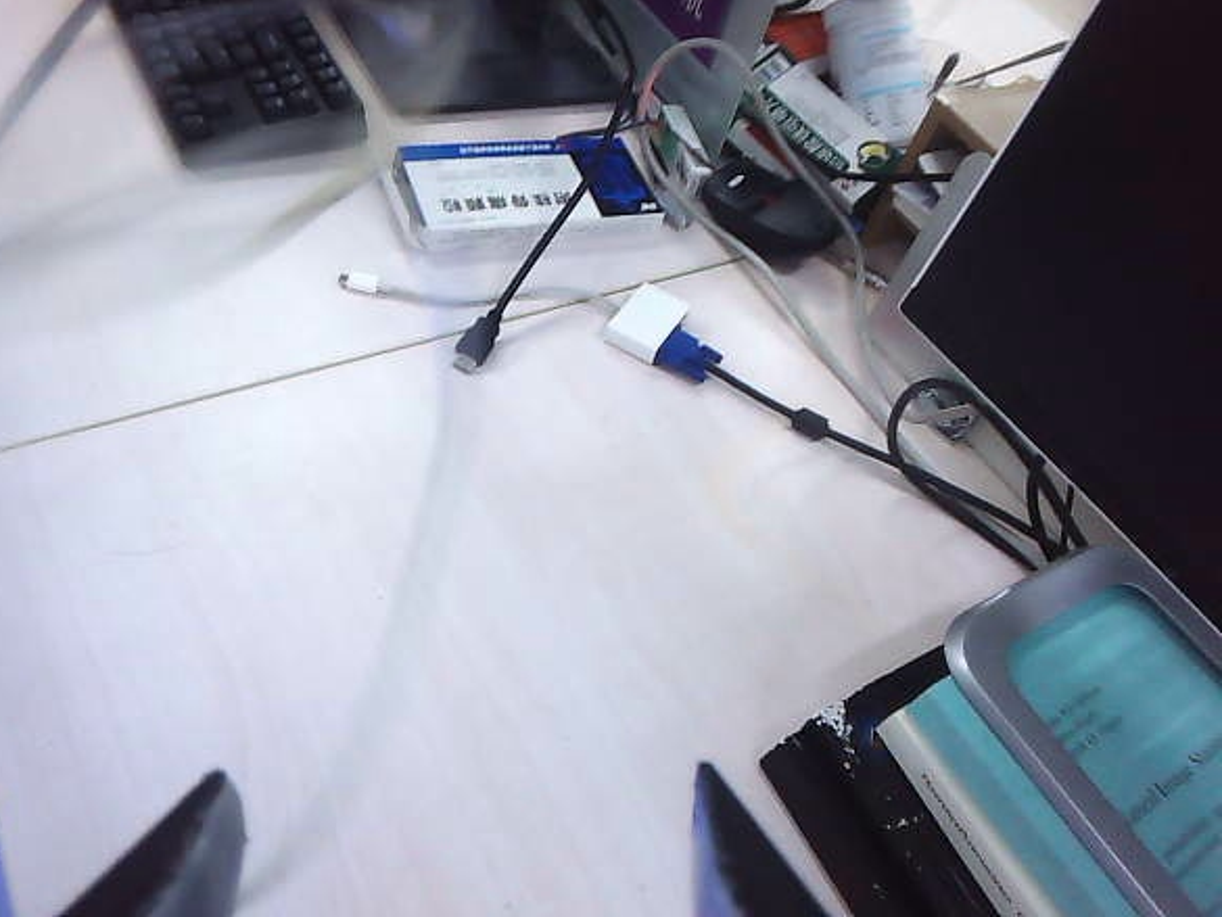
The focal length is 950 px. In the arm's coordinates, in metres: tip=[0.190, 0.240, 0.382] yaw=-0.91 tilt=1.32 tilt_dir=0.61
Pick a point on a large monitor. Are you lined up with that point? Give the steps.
Large monitor: at (1066, 295)
Going straight down, the gripper lands: below the picture
Gap right in the picture ≈ 0.223 m
Gap up in the picture ≈ 0.258 m
Picture right, in the arm's axes = (cos(yaw), sin(yaw)) = (cos(-0.91), sin(-0.91)) = (0.614, -0.790)
Picture up, in the arm's axes = (-sin(yaw), cos(yaw)) = (0.790, 0.614)
Move = gap right * picture right + gap up * picture up = 0.223 * (0.614, -0.790) + 0.258 * (0.790, 0.614) = (0.341, -0.018) m
New position = tip + move = (0.190, 0.240) + (0.341, -0.018) = (0.531, 0.222) m
Length of the move = sqrt(0.341^2 + (-0.018)^2) = 0.341 m
Lined up (within 0.02 m)? 0.341 >= 0.02, so no
